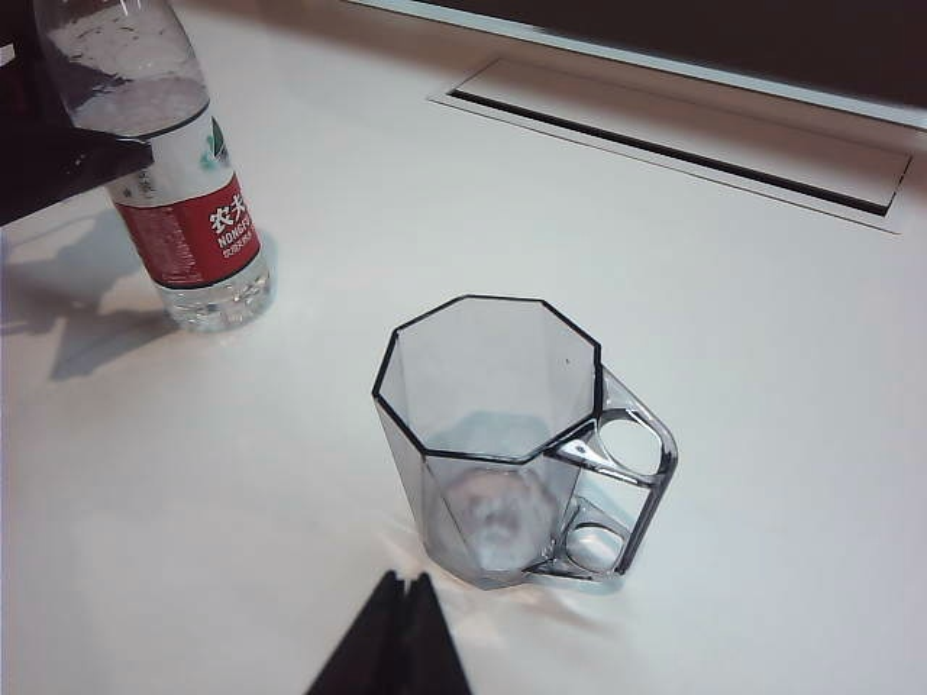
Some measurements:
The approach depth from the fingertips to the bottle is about 26.0 centimetres.
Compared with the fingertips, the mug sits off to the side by 1.8 centimetres to the right.
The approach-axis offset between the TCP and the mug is 16.9 centimetres.
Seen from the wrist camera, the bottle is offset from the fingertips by 14.2 centimetres to the left.
